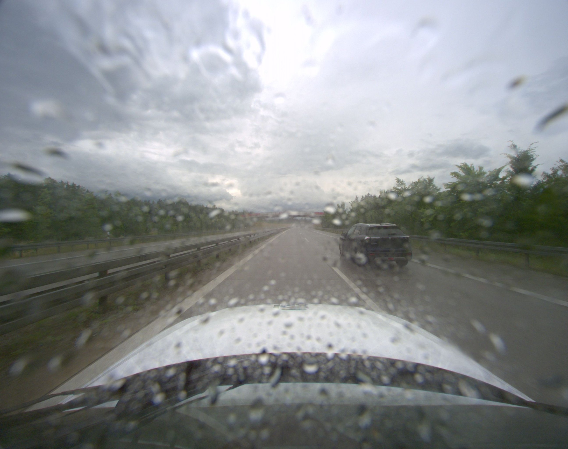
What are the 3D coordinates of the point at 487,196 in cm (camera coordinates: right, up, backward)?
(1127, 151, -1204)

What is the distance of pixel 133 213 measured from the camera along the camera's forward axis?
25.7 meters

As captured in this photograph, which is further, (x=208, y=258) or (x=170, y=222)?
(x=170, y=222)

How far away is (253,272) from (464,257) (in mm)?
9596

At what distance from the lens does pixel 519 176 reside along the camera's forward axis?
10.9 meters

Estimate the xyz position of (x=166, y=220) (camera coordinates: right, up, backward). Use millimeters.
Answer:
(-18751, 390, -32769)

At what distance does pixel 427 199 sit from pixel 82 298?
21.8 m

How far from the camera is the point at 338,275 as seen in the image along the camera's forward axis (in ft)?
21.1

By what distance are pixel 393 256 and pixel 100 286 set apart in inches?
248

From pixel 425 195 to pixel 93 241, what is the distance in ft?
91.0

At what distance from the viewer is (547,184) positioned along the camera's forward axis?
9717 millimetres

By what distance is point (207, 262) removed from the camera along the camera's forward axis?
8.85 metres

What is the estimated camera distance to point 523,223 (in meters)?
10.8

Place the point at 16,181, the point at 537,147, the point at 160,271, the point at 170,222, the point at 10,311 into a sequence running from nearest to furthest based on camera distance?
the point at 10,311 → the point at 160,271 → the point at 537,147 → the point at 170,222 → the point at 16,181

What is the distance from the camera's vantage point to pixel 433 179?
18.2 metres

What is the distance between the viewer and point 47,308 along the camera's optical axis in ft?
8.94

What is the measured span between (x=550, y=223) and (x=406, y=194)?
12483 millimetres

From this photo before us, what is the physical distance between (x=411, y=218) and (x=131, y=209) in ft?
102

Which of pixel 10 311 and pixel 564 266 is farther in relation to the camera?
pixel 564 266

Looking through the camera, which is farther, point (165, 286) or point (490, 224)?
point (490, 224)

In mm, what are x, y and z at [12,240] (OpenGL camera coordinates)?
(-17861, -1125, -13794)

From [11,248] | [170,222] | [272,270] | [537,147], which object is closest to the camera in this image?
[272,270]

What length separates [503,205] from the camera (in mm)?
11442
